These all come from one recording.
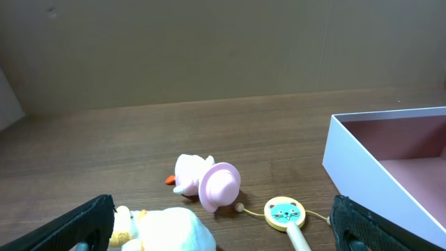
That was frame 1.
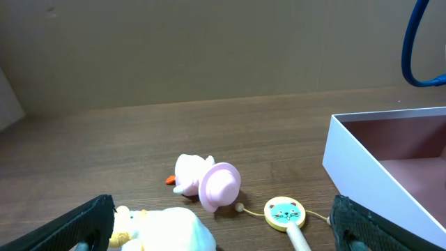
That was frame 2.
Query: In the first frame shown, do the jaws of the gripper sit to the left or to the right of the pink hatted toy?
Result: right
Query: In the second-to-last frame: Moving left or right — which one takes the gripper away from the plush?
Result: right
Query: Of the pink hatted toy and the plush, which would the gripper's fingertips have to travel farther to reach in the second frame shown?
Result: pink hatted toy
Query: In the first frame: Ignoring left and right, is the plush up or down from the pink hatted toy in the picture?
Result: down
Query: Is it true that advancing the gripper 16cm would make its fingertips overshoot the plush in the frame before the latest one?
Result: yes
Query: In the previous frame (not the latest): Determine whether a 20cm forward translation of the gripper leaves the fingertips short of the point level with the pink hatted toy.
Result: no
